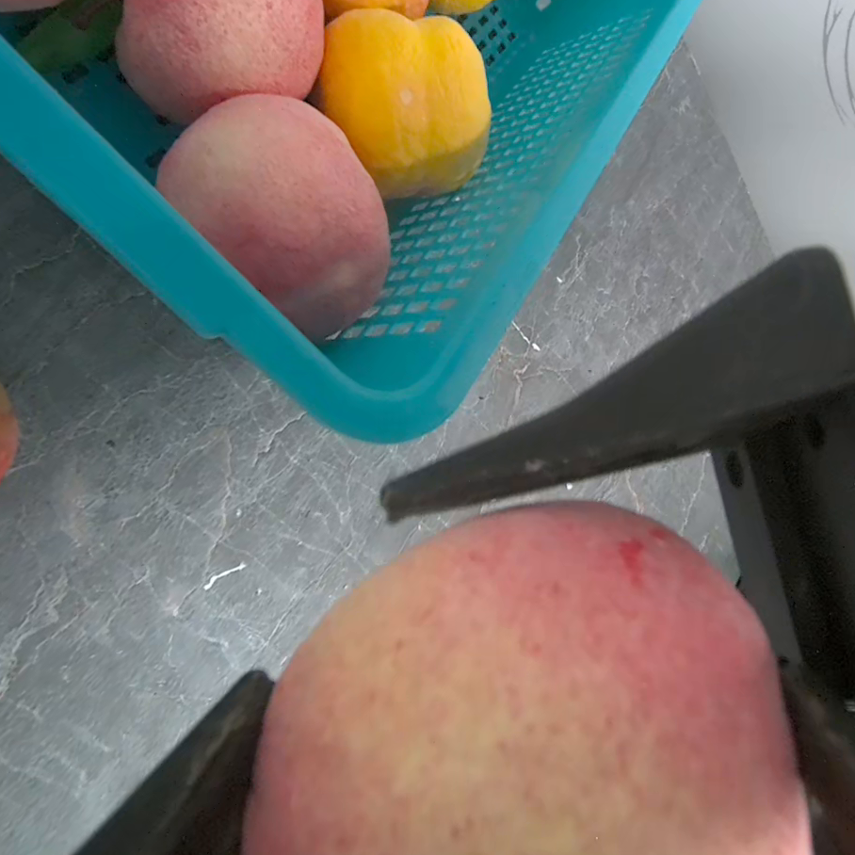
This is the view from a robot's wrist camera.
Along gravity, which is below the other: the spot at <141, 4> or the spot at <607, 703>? the spot at <141, 4>
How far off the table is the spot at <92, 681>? 0.0 centimetres
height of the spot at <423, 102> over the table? 7.0 centimetres
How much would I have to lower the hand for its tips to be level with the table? 18.1 centimetres
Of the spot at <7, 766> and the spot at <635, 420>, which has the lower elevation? the spot at <7, 766>
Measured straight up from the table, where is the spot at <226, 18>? 7.0 centimetres
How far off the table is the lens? 26.0 centimetres
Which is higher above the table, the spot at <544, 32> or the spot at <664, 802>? the spot at <664, 802>
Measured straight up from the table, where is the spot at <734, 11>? 2.6 centimetres
